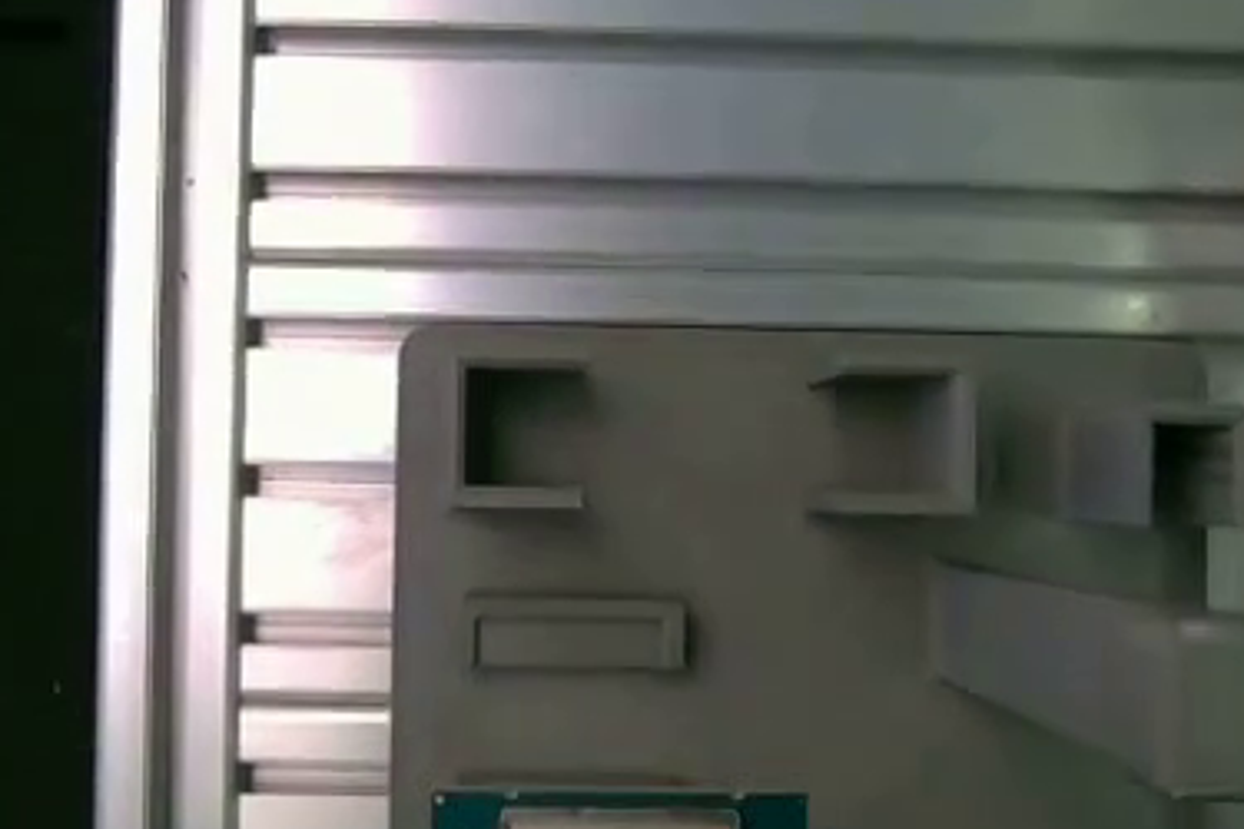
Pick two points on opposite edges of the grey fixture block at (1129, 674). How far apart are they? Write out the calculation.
Physical size: about 2.8 cm
Endpoints: (1115, 760), (1141, 603)
Size in the image = sqrt((1141 - 1115)^2 + (760 - 603)^2) = 159 px
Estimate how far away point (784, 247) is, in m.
0.358
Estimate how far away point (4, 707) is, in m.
1.165
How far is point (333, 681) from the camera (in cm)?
35.3
